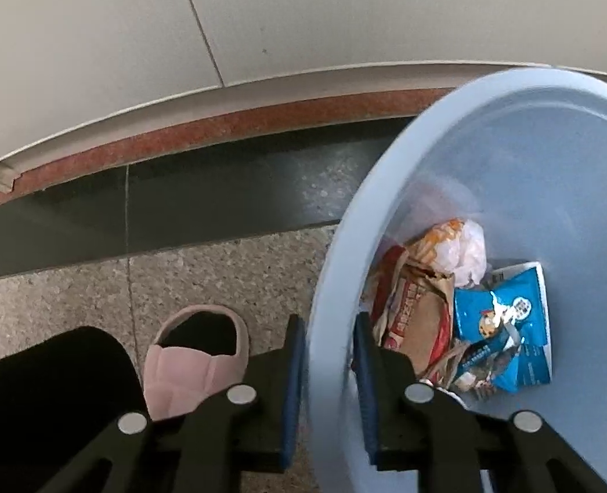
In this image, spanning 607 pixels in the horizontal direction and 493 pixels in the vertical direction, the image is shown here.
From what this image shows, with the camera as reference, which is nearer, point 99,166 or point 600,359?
point 600,359

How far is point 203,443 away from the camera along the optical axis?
6.4 centimetres

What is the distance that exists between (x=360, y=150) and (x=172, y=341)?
0.288 metres

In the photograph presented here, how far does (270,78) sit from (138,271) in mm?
253

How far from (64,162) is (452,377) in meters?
0.529

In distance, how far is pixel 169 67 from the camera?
0.894 ft

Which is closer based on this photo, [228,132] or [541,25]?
[541,25]

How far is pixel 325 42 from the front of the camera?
0.902 feet

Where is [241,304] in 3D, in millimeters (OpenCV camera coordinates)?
(-64, 60, 365)

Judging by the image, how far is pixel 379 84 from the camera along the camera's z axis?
1.217ft

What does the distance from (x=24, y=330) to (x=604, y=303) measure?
64.9 cm

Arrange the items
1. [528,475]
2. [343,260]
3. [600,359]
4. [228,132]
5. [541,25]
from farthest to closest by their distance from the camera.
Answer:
[228,132]
[541,25]
[600,359]
[343,260]
[528,475]

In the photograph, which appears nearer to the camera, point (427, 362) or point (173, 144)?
point (427, 362)

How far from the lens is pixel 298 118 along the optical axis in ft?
1.300

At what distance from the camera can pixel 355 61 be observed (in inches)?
12.09

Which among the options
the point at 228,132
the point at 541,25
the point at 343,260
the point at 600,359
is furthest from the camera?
the point at 228,132

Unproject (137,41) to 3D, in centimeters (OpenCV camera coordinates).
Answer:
(-13.7, -16.3, 23.1)

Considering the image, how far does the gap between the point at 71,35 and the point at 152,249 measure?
247 millimetres

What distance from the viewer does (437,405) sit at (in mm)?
73

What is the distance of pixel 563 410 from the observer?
19.8 cm

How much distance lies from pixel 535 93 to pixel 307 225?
27.2 cm

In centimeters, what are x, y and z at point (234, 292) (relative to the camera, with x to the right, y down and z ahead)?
(-7.2, 4.8, 36.7)

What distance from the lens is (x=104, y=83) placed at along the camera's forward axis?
27.0 centimetres
